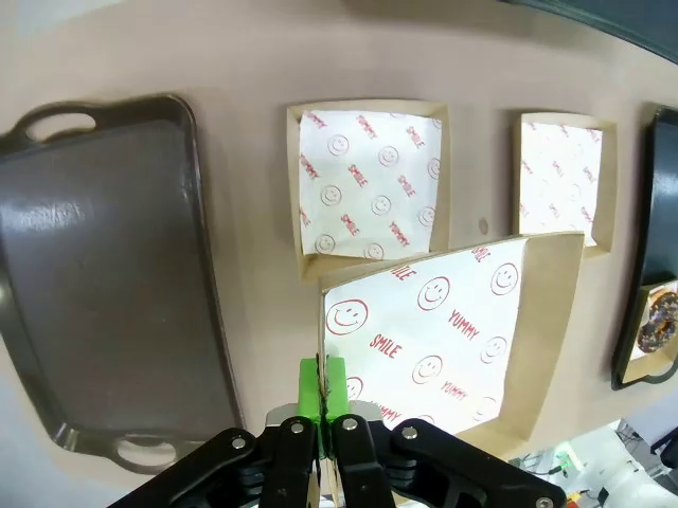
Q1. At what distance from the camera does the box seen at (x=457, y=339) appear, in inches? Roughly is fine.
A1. That's 7 in.

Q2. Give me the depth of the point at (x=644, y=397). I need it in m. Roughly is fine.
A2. 0.48 m, roughly.

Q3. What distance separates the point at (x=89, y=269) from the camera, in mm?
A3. It's 322 mm away.

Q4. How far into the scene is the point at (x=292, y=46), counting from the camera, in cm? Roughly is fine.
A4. It's about 28 cm away.

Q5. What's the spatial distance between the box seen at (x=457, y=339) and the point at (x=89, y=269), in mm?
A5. Roughly 336 mm in a straight line.

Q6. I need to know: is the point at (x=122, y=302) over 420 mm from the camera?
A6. Nope.

